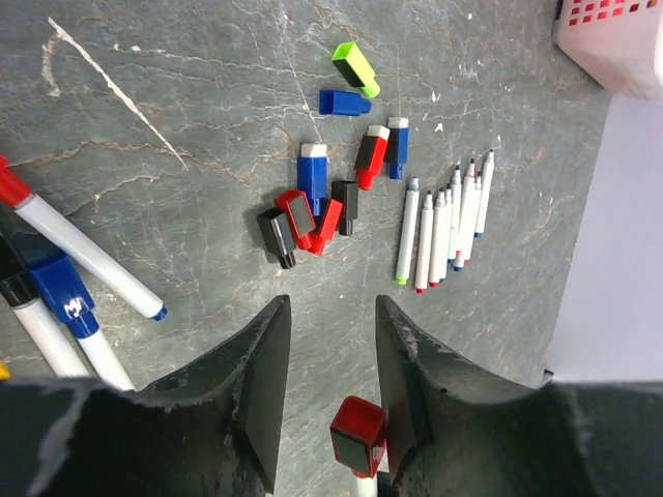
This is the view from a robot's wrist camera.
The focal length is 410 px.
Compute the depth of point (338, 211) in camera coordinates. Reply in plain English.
Close to 24.0 cm.

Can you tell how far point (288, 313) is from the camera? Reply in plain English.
13.5 cm from the camera.

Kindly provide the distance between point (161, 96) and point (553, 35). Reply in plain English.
approx 43.8 cm

